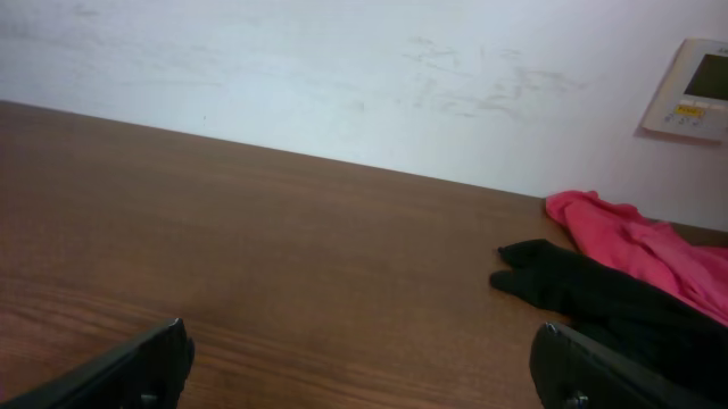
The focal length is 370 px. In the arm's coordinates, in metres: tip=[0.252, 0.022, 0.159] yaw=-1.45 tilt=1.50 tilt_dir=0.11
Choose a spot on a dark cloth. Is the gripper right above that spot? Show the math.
Dark cloth: at (622, 311)
Going straight down, the gripper lands: below the picture
Gap right in the picture: about 0.260 m
Gap up in the picture: about 0.180 m
Picture right, in the arm's axes = (cos(yaw), sin(yaw)) = (cos(-1.45), sin(-1.45)) = (0.121, -0.993)
Picture up, in the arm's axes = (-sin(yaw), cos(yaw)) = (0.993, 0.121)
Move = gap right * picture right + gap up * picture up = 0.260 * (0.121, -0.993) + 0.180 * (0.993, 0.121) = (0.210, -0.236) m
New position = tip + move = (0.252, 0.022) + (0.210, -0.236) = (0.462, -0.214) m
Length of the move = sqrt(0.210^2 + (-0.236)^2) = 0.316 m
Lined up (within 0.02 m)? 0.316 >= 0.02, so no
